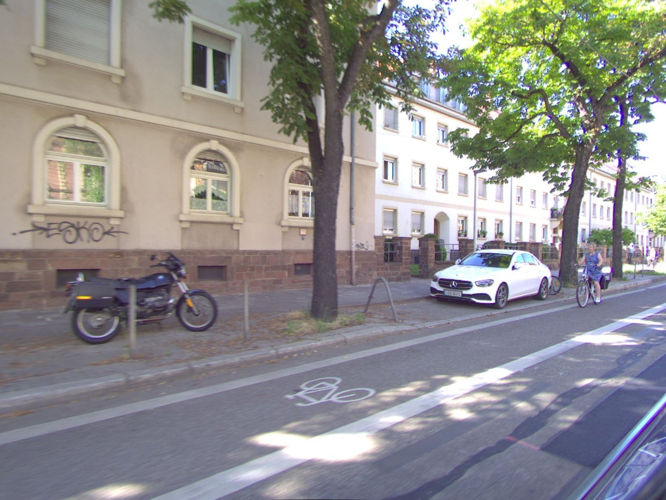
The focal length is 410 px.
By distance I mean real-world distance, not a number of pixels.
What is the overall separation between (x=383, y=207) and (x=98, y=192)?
55.5ft

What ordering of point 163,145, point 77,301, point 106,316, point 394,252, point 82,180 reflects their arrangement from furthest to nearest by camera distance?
point 394,252 → point 163,145 → point 82,180 → point 106,316 → point 77,301

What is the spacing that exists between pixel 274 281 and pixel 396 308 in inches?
144

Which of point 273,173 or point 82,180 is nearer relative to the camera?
point 82,180

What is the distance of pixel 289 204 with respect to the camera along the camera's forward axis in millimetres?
12384

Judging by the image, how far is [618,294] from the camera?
14.4 m

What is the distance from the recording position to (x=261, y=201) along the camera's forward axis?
451 inches

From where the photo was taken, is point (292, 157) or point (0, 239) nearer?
point (0, 239)

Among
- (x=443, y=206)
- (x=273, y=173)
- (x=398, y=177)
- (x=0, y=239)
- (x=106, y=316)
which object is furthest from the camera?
(x=443, y=206)

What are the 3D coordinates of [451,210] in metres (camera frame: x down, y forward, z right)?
(-2.61, 28.62, 8.12)

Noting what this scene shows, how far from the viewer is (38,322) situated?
22.5ft

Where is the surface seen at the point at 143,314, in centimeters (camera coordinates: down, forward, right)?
(92, 602, -279)

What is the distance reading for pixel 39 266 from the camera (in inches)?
313

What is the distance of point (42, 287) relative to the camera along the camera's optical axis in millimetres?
8027

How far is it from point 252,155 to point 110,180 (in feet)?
12.2

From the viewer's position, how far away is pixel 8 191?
7665mm

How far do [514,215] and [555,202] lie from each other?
28.3ft

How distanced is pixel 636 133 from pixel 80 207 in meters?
18.0

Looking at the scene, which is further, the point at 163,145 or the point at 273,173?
the point at 273,173

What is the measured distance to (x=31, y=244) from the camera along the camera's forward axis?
26.1 feet

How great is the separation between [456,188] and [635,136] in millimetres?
13530

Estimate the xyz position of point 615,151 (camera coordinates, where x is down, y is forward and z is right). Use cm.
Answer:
(-357, 1595, 1067)

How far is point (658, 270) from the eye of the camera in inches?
910
